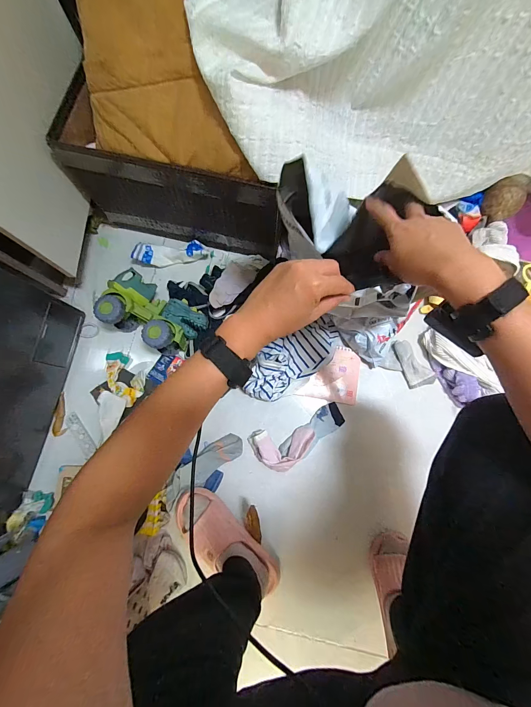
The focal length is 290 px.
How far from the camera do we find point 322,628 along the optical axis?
1.837 ft

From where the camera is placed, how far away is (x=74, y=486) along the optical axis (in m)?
0.253

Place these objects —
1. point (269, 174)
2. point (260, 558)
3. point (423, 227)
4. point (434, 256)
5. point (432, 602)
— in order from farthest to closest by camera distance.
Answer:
1. point (260, 558)
2. point (269, 174)
3. point (432, 602)
4. point (423, 227)
5. point (434, 256)

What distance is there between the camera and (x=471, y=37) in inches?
17.10

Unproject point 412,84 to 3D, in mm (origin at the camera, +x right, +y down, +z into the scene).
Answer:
(252, -459, 491)

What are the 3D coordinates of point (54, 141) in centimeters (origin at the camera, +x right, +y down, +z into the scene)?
(-37.6, -37.7, 51.2)

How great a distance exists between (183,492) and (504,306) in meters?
0.619

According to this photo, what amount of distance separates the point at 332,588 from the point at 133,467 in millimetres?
560

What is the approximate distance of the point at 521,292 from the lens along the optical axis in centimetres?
26.1

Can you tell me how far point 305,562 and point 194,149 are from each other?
2.673 feet

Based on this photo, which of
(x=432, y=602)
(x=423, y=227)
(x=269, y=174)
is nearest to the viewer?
(x=423, y=227)

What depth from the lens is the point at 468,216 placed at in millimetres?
724

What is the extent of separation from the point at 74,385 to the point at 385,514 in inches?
29.83

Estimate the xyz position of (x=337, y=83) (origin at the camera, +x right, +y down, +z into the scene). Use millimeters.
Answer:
(121, -454, 484)

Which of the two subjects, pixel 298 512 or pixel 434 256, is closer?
pixel 434 256

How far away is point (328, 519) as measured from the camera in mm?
622

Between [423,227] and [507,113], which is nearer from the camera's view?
[423,227]

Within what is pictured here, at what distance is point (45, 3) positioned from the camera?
515 millimetres

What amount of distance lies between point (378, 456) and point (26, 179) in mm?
894

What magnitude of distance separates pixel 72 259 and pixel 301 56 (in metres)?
0.576

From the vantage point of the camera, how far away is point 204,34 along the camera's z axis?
39.4 centimetres

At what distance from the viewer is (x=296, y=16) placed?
0.367 m

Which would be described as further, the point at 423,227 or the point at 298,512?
the point at 298,512
